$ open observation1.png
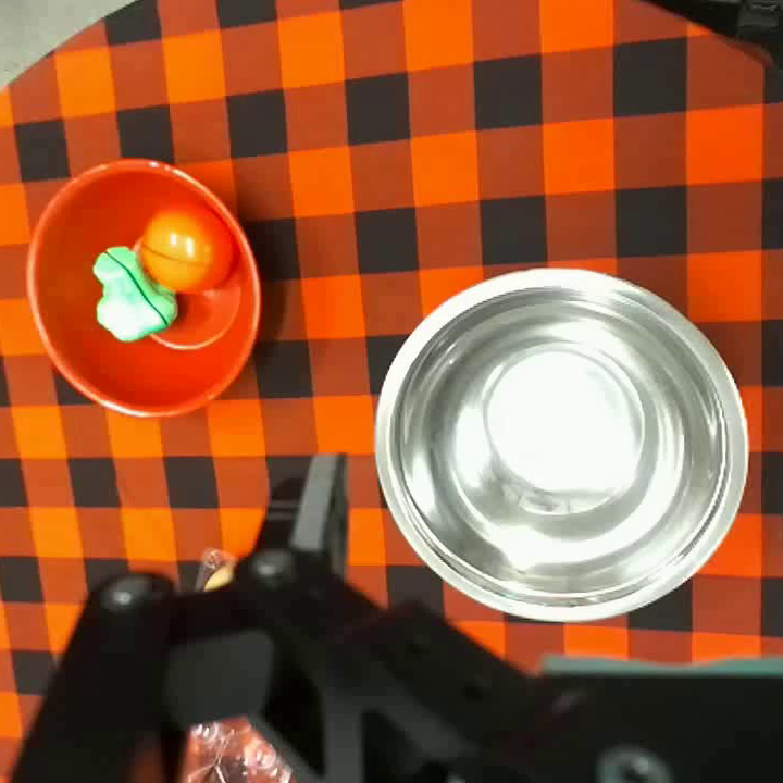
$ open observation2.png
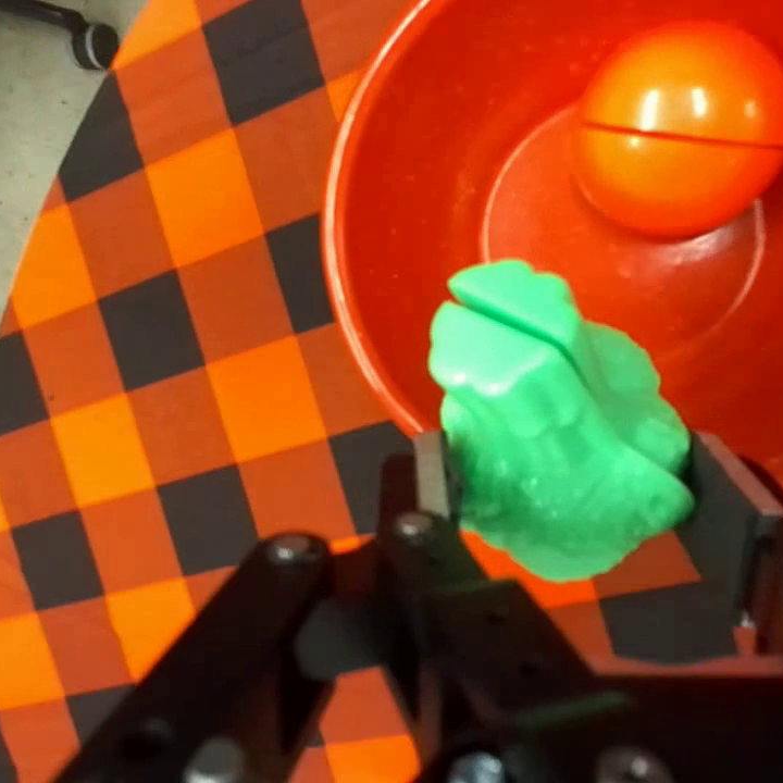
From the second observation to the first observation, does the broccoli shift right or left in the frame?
Left.
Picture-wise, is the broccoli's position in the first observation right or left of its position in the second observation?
Left.
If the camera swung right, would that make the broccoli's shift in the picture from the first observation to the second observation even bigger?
No.
